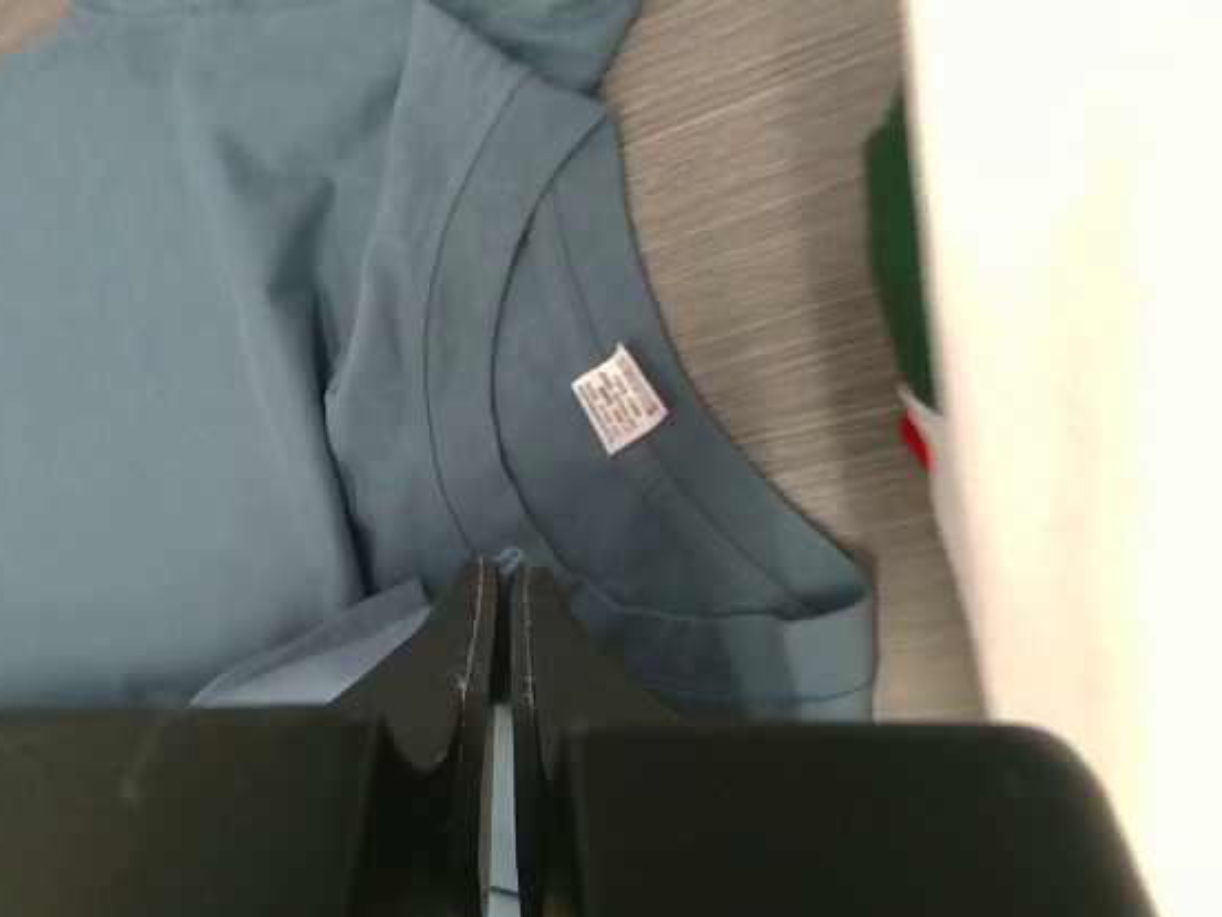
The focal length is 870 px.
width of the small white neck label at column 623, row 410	0.02 m
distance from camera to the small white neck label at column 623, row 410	0.27 m
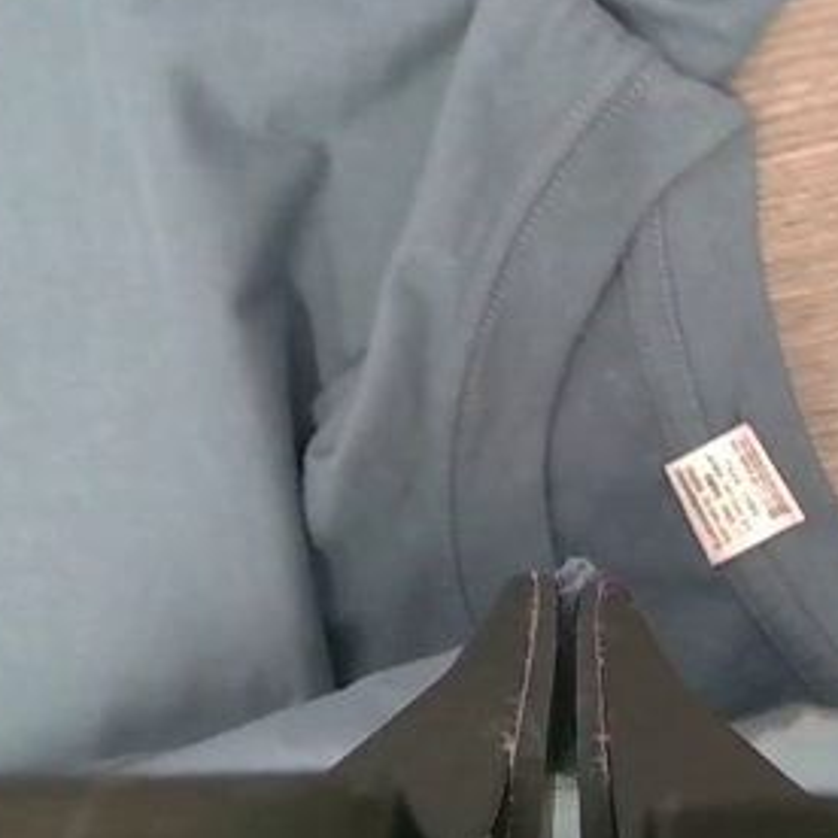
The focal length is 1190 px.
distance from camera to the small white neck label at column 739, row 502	0.28 m
